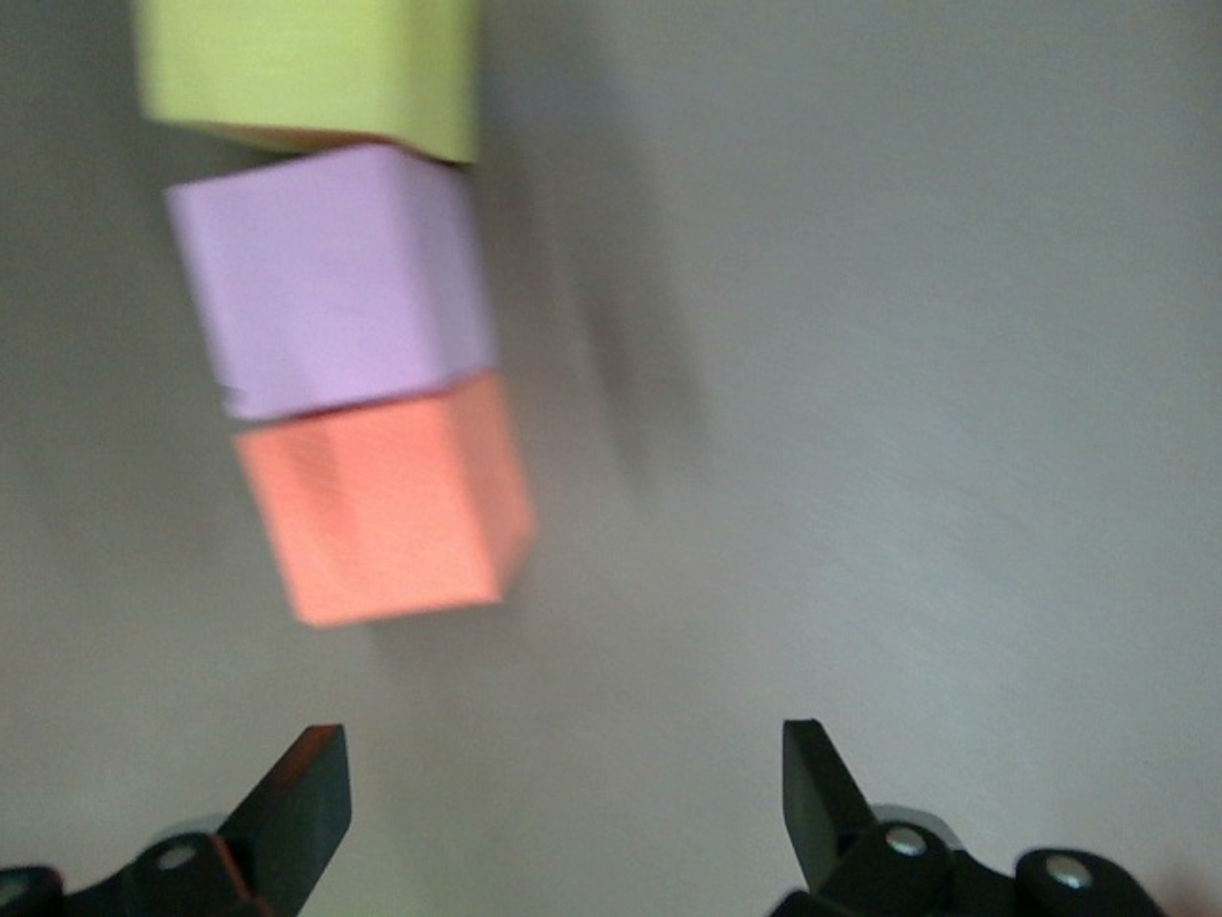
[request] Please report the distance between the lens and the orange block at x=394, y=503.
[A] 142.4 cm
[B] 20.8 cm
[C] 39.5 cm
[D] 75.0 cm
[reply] B
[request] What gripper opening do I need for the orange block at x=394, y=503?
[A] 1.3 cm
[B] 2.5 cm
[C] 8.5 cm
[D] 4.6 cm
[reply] C
